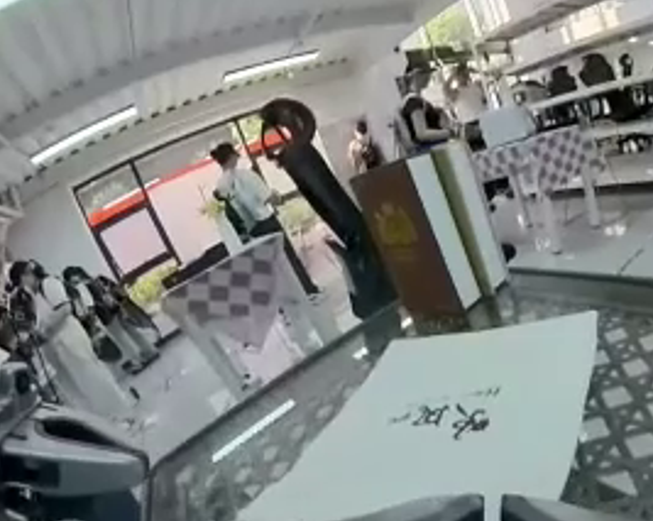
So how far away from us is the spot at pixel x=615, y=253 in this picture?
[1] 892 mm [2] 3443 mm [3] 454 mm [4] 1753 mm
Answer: [4]
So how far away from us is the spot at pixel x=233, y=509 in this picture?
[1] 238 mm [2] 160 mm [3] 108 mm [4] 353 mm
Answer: [4]
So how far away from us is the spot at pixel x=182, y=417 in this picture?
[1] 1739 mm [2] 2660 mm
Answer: [2]
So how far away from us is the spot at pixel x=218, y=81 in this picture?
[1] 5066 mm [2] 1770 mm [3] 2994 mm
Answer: [1]
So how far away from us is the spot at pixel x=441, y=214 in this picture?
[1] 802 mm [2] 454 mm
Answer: [2]
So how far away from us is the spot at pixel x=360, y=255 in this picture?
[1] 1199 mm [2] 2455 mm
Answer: [1]
